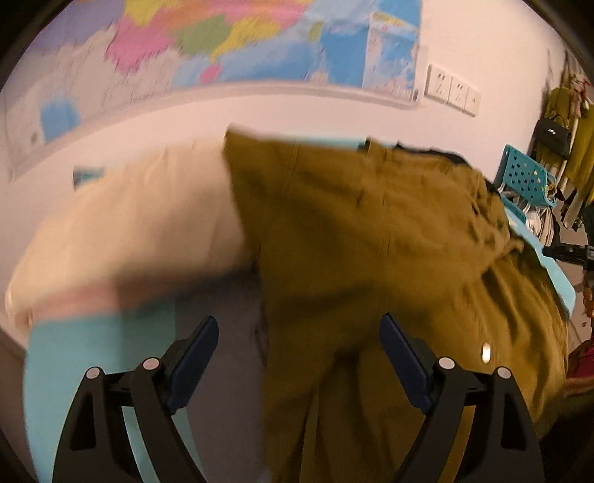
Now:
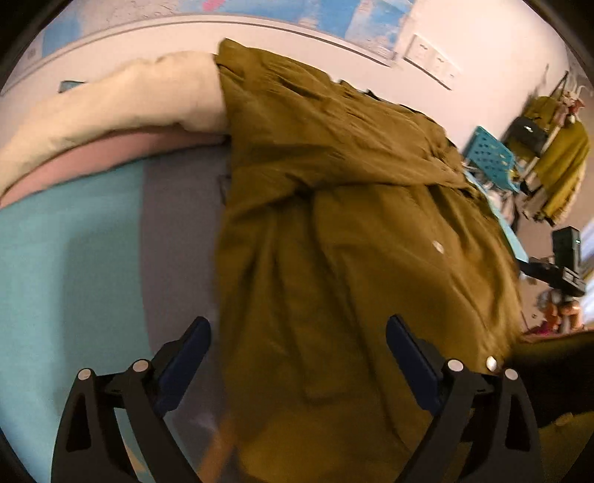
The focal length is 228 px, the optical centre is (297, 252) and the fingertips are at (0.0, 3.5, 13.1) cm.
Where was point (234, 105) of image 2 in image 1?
[257, 234]
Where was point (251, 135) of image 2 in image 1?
[283, 281]
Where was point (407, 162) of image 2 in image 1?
[458, 257]
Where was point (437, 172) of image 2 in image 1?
[488, 256]
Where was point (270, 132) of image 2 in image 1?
[303, 273]
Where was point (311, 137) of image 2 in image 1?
[350, 271]
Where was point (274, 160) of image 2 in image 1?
[312, 314]
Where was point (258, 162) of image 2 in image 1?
[295, 318]
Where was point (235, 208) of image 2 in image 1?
[277, 393]
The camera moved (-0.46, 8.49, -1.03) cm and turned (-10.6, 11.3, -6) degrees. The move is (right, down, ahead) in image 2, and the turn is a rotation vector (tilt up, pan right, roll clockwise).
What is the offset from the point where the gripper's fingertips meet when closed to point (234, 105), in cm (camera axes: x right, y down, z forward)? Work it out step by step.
Same point in image 1: (257, 234)
Lens distortion: too large to triangulate
Estimated depth: about 17.6 cm
Right of the camera: about -5.9 cm
Down from the camera: about -13.9 cm
From the fingertips = (right, down, depth) - fingertips = (-5.9, -13.9, 17.6) - (0.0, 3.5, 13.1) = (-5.9, -17.4, 4.5) cm
If I closed now, would that point be between the fingertips? no
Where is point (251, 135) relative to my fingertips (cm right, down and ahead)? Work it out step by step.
Same point in image 1: (283, 281)
Lens distortion: too large to triangulate
Estimated depth: about 17.0 cm
Right of the camera: about -3.8 cm
Down from the camera: about -9.9 cm
From the fingertips = (right, down, depth) - fingertips = (-3.8, -9.9, 17.0) - (0.0, 3.5, 13.1) = (-3.8, -13.4, 3.9) cm
If I closed now, would that point be between the fingertips? no
